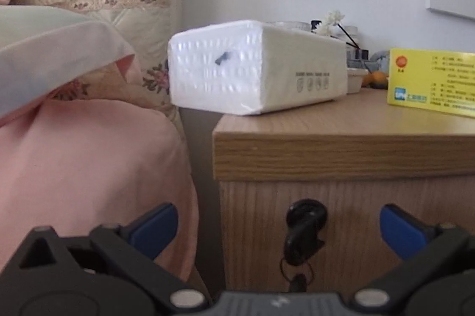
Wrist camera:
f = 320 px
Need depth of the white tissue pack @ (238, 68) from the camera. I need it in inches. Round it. 7 inches from the camera.
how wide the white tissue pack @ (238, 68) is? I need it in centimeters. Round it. Close to 5 centimeters.
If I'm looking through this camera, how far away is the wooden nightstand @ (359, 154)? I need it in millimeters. 153 millimeters.
